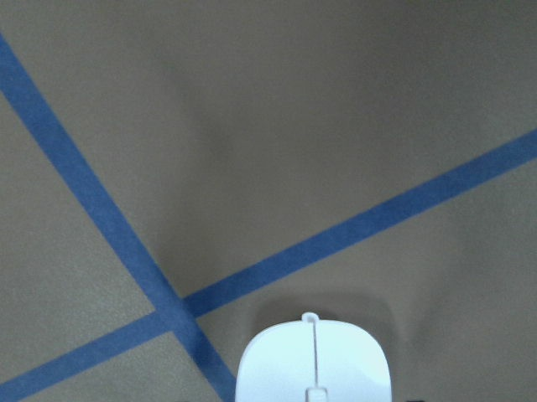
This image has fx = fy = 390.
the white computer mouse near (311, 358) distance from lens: 5.7in
